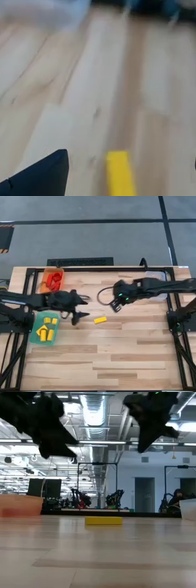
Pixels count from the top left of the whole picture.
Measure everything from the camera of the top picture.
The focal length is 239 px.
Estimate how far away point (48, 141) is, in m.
0.30
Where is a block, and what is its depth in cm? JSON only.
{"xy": [121, 183], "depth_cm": 25.8}
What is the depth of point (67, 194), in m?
0.26
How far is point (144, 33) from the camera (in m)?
0.50
